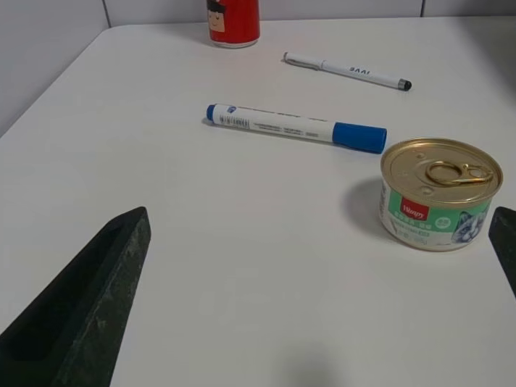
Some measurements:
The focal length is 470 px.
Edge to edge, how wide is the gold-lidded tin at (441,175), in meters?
0.057 m
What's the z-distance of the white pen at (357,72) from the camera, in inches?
17.1 in
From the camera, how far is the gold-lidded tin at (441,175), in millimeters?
256 mm
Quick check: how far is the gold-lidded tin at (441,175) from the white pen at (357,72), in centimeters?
21.2 cm
